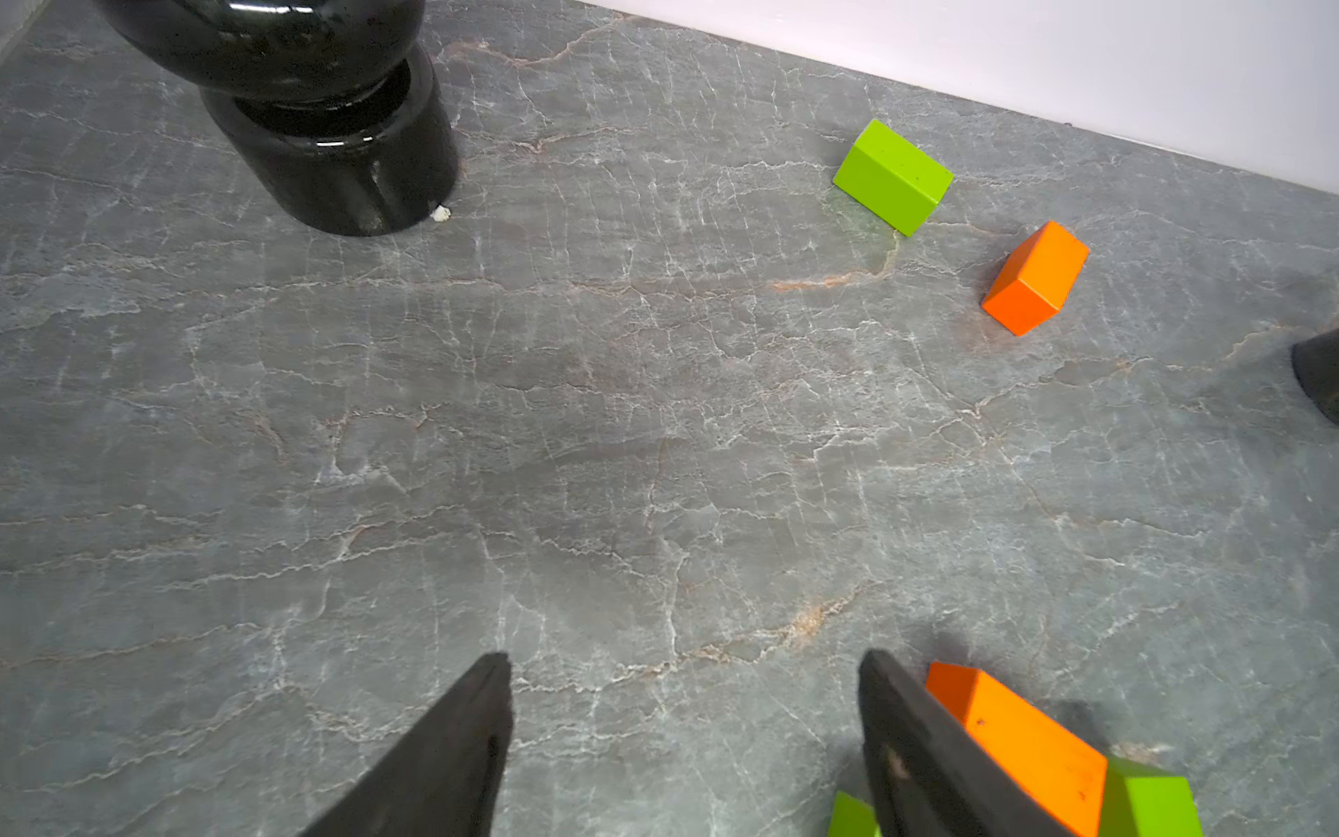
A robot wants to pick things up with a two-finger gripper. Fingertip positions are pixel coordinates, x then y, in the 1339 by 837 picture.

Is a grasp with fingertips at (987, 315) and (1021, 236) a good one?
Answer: Yes

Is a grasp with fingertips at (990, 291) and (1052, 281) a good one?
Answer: No

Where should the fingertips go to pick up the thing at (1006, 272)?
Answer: [[964, 255], [1073, 331]]

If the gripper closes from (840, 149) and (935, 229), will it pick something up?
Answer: Yes

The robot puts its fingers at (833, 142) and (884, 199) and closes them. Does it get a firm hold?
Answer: No

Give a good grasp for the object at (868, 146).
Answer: [[824, 151], [942, 229]]

